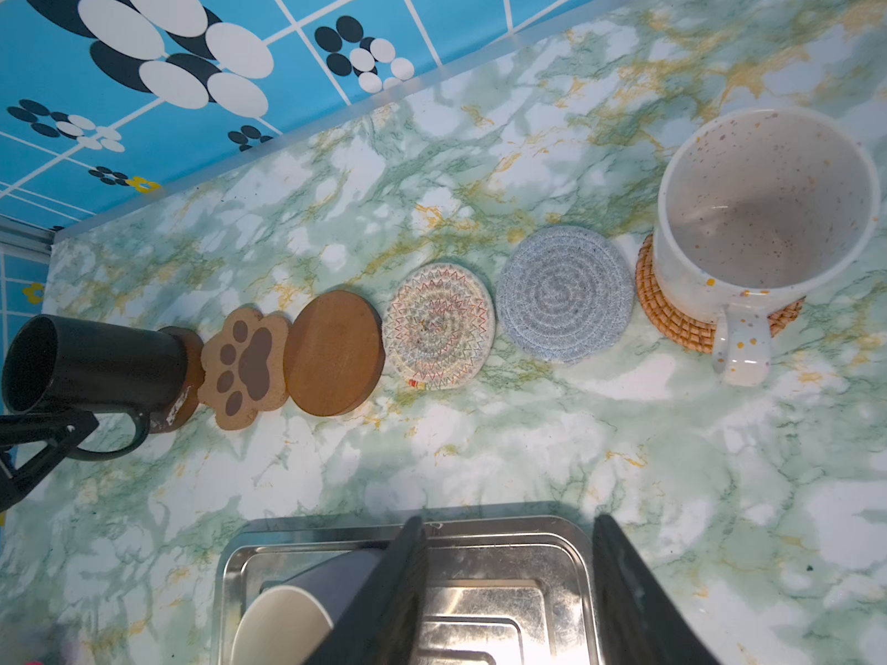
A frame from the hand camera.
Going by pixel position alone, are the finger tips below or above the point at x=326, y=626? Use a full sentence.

In the camera image, the finger tips are above the point at x=326, y=626.

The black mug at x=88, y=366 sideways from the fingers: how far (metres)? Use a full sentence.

To be in line with the black mug at x=88, y=366, the fingertips should slide 0.365 m left.

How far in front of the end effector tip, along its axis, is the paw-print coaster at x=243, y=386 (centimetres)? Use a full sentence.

The fingertips would draw level with the paw-print coaster at x=243, y=386 after a forward move of 24.5 cm.

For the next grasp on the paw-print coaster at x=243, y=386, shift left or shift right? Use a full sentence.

From the hand's current position, the paw-print coaster at x=243, y=386 is to the left.

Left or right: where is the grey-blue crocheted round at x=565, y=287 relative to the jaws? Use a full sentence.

To center on the grey-blue crocheted round at x=565, y=287, the arm must translate right.

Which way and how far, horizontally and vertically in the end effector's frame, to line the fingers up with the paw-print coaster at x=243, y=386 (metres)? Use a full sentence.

The alignment correction needed for the paw-print coaster at x=243, y=386 in the gripper's frame is 0.260 m left and 0.131 m down.

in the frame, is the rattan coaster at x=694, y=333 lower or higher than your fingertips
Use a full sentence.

The rattan coaster at x=694, y=333 is higher in the frame.

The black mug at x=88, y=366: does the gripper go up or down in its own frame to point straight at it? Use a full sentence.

To aim directly at the black mug at x=88, y=366, the end effector must shift, in its own frame, down.

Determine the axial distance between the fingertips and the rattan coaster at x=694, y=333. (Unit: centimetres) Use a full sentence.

The rattan coaster at x=694, y=333 lies ahead of the gripper tips, along the gripper axis, by 16.9 cm.

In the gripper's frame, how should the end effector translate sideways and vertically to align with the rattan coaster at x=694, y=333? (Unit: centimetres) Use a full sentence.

The sideways and vertical offset from the gripper's axis to the rattan coaster at x=694, y=333 is 13.5 cm right and 3.3 cm down.

